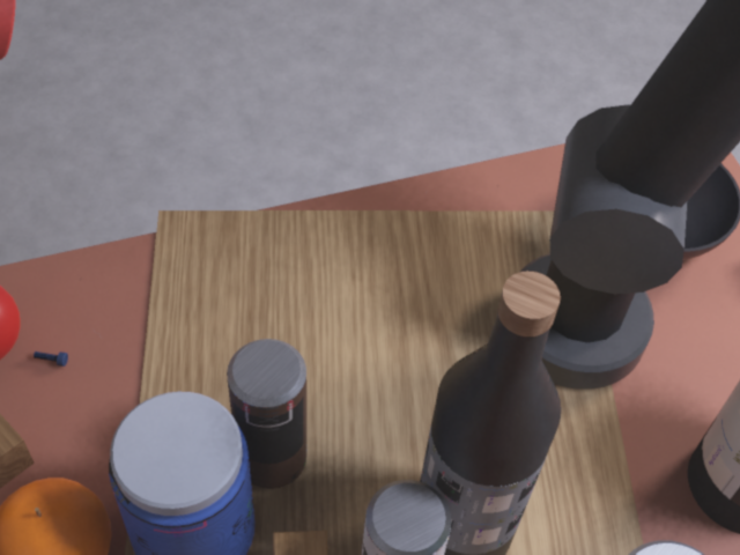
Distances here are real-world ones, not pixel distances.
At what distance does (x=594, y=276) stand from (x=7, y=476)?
45.6 centimetres

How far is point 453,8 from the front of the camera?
8.287ft

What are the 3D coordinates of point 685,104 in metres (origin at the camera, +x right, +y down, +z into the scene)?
(0.192, -0.105, 0.644)

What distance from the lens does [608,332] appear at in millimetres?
847

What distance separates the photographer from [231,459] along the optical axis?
671 mm

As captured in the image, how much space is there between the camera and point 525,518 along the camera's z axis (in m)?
0.800

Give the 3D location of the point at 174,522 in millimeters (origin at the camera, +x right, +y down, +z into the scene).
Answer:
(-122, 152, 664)

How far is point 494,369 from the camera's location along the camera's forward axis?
23.27 inches

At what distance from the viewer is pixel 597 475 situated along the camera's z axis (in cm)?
82.3

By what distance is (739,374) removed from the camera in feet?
2.911

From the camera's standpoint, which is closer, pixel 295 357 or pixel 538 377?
pixel 538 377

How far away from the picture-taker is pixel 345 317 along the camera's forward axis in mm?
899

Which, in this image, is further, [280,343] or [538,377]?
[280,343]

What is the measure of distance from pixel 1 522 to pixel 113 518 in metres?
0.095

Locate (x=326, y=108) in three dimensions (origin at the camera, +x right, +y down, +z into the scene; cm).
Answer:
(-9.4, -36.8, 231.2)

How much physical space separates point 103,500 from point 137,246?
0.779 ft

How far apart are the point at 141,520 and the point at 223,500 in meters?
0.052

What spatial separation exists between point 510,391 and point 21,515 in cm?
34.3

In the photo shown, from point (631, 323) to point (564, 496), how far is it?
0.156 m

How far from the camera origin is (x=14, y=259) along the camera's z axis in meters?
2.036
